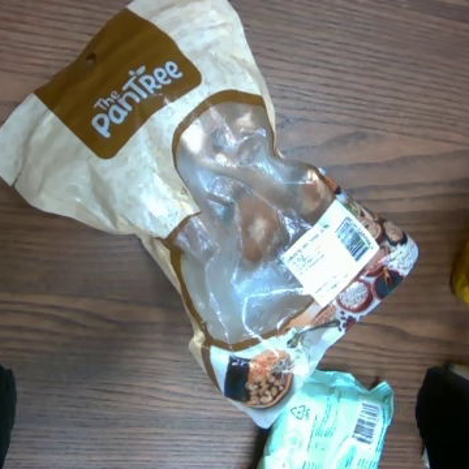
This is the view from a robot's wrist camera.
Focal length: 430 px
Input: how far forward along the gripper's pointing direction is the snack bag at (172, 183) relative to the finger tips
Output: Roughly 13 centimeters.
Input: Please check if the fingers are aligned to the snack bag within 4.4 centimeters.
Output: Yes.
